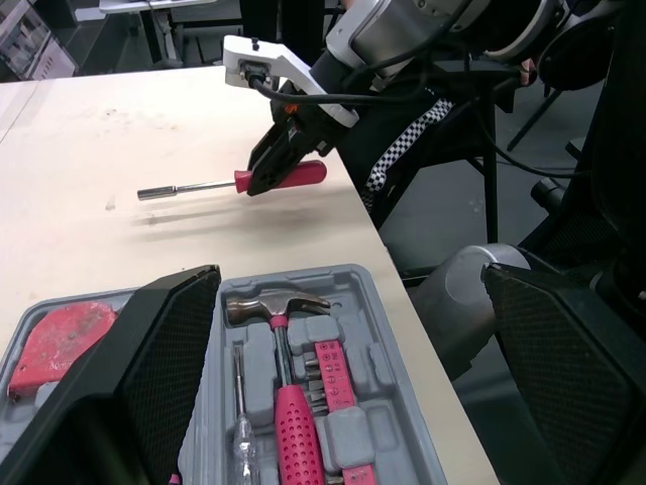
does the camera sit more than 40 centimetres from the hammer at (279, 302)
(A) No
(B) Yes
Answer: A
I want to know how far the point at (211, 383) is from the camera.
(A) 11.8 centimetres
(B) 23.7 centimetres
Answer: B
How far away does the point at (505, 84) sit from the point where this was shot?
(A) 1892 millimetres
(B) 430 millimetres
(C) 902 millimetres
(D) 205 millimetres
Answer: C
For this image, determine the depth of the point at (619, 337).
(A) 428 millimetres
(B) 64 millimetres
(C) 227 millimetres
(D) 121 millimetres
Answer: B
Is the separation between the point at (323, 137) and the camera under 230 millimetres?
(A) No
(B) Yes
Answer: A
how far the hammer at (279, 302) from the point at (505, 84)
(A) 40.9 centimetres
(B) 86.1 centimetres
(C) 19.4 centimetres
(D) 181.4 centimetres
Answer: B
